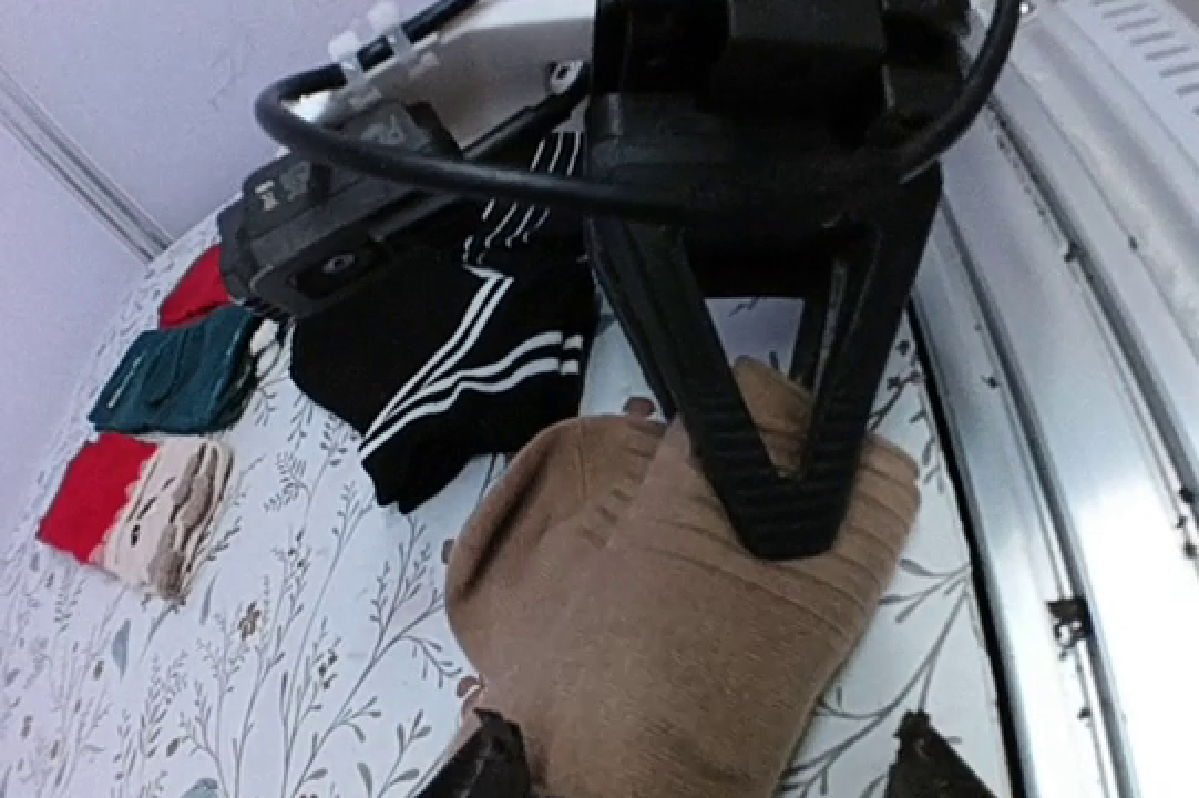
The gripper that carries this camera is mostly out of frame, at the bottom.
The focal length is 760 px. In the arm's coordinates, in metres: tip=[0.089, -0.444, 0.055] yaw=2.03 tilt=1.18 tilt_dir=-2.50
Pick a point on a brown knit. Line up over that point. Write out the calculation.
Brown knit: at (657, 661)
Going straight down, the gripper lands at: (759, 783)
Gap right in the image ≈ -0.011 m
Gap up in the image ≈ 0.019 m
Image right, in the arm's axes = (cos(yaw), sin(yaw)) = (cos(2.03), sin(2.03)) = (-0.443, 0.896)
Image up, in the arm's axes = (-sin(yaw), cos(yaw)) = (-0.896, -0.443)
Move = gap right · image right + gap up · image up = -0.011 · (-0.443, 0.896) + 0.019 · (-0.896, -0.443) = (-0.012, -0.018) m
New position = tip + move = (0.089, -0.444) + (-0.012, -0.018) = (0.077, -0.462) m
Distance to move = √((-0.012)² + (-0.018)²) = 0.022 m
Already lined up (within 0.02 m)? 0.022 ≥ 0.02, so no
